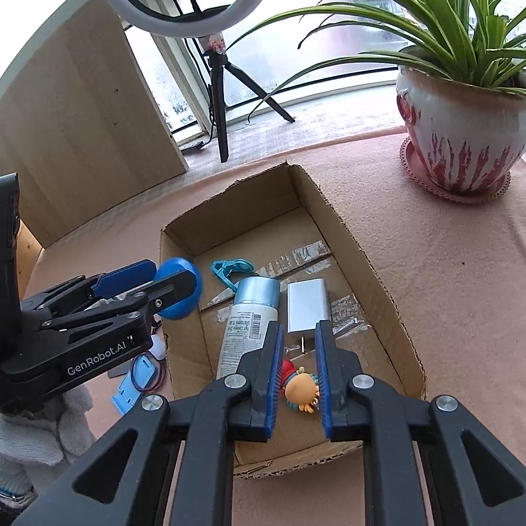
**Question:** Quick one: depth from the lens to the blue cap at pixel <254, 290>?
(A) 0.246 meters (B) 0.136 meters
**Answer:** A

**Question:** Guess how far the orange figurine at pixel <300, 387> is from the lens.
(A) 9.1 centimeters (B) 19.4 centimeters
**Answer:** B

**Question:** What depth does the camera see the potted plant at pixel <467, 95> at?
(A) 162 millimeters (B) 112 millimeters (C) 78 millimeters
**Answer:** A

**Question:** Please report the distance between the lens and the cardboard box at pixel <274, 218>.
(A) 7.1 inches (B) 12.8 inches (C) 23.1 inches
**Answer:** B

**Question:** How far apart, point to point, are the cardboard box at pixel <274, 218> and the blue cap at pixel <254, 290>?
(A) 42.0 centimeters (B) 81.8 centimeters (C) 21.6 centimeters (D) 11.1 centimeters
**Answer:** D

